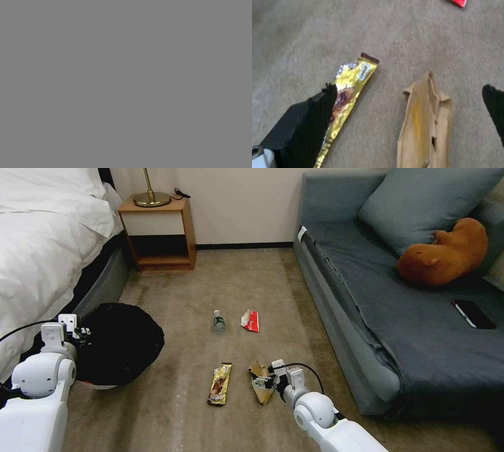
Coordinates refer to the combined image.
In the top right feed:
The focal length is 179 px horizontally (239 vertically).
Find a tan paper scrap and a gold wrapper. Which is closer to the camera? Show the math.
Tan paper scrap: at (424, 150), depth ≈ 25.9 cm
Gold wrapper: at (347, 94), depth ≈ 35.9 cm
Depths: 25.9 < 35.9
Answer: tan paper scrap
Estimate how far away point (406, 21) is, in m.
0.466
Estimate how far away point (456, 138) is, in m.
0.320
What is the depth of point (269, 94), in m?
0.385
